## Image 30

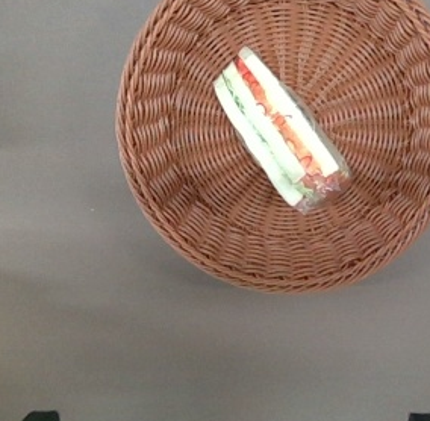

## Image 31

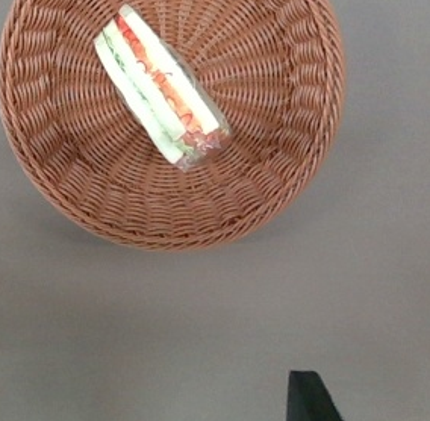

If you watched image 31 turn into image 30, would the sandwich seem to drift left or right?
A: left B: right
B: right
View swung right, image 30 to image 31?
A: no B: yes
B: yes
